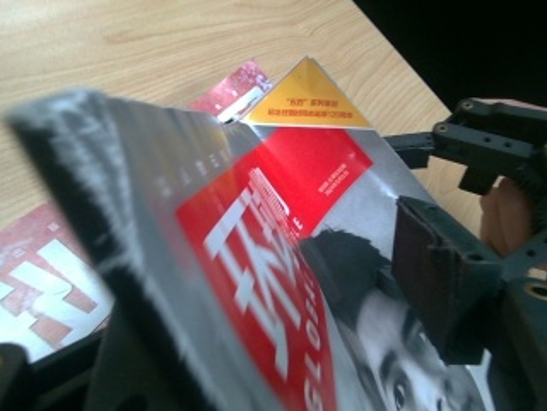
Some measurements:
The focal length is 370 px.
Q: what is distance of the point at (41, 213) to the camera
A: It's 128 mm away.
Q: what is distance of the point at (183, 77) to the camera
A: It's 231 mm away.
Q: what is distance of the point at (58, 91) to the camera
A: It's 186 mm away.
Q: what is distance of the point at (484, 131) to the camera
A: It's 199 mm away.
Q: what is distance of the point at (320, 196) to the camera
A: It's 187 mm away.
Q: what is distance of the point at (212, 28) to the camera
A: It's 264 mm away.
